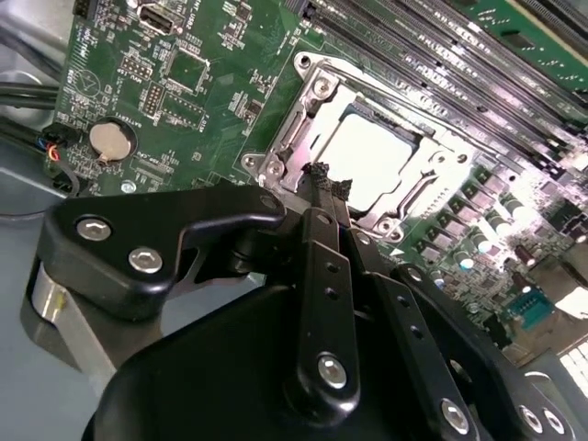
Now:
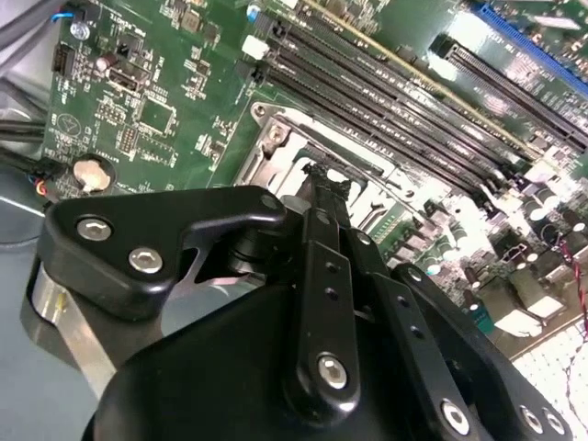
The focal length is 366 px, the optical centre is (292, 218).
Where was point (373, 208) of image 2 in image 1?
[423, 175]
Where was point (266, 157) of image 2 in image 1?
[309, 116]
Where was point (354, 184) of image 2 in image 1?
[405, 145]
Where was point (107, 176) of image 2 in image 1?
[128, 143]
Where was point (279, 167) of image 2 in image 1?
[323, 127]
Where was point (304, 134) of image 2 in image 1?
[352, 88]
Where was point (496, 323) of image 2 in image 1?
[557, 304]
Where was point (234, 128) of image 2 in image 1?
[274, 83]
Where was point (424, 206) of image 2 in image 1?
[476, 173]
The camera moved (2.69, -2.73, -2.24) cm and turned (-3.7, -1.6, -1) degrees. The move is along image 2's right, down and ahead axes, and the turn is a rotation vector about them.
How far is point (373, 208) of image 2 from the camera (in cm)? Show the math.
Same point in image 1: (423, 175)
Lens distortion: small
Without the rotation = (423, 175) rotated by (3.7, 1.6, 1) degrees = (437, 153)
Parallax in x = 437 - 373 = 64 px
Pixels from centre = 437 - 292 = 145 px
Depth = (focal length · move right - pixels from centre · move ahead) / parallax = (366 · 2.69 - 145 · (-2.24)) / 64 = (984.54 - (-324.8)) / 64 = 1309.34 / 64 = 20.5 cm
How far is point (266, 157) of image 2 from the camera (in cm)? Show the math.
Same point in image 1: (309, 116)
Lens distortion: small
Without the rotation = (309, 116) rotated by (3.7, 1.6, 1) degrees = (322, 90)
Parallax in y = 90 - 157 = -67 px
Pixels from centre = 90 - 218 = -128 px
Depth = (focal length · move down - pixels from centre · move ahead) / parallax = (366 · (-2.73) - (-128) · (-2.24)) / (-67) = (-999.18 - 286.72) / (-67) = -1285.9 / (-67) = 19.2 cm
